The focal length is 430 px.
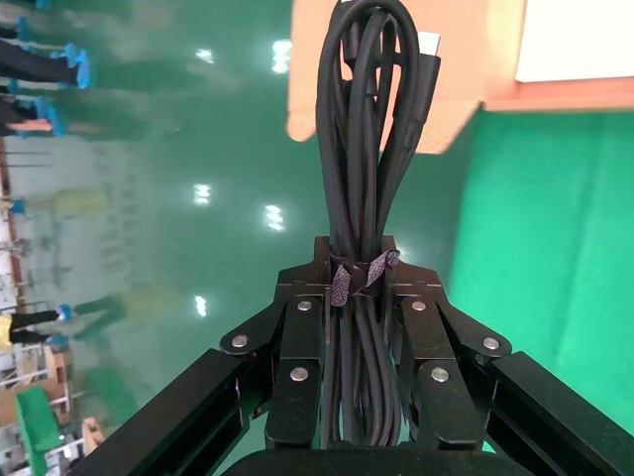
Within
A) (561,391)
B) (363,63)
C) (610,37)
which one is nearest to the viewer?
(561,391)

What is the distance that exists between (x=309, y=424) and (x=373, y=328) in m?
0.07

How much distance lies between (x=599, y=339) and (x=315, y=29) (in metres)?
0.43

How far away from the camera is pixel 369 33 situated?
0.13 m

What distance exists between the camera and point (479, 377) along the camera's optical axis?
0.10 meters

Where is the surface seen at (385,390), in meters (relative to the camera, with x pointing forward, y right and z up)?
(0.138, 0.022, -0.049)

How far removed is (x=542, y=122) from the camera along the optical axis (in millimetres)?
343

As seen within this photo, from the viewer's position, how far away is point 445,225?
423mm

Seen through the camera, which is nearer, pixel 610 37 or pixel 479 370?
pixel 479 370

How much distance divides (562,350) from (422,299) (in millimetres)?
305

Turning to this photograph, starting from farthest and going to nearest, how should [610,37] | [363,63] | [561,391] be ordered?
[610,37] → [363,63] → [561,391]

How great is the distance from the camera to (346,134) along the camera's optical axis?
137mm

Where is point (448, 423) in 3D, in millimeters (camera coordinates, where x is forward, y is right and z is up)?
(80, 25, -35)

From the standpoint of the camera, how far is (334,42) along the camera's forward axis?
0.13 m

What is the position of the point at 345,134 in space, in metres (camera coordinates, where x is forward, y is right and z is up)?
(0.138, 0.009, 0.033)

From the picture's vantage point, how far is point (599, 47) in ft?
1.00

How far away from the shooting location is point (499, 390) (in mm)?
98

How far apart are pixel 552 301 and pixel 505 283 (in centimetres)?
4.2

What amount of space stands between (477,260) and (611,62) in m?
0.19

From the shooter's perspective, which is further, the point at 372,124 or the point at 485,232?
the point at 485,232

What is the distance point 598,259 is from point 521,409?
29.6cm

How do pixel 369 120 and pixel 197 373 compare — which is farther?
pixel 369 120

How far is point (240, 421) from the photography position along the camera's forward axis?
0.337 ft
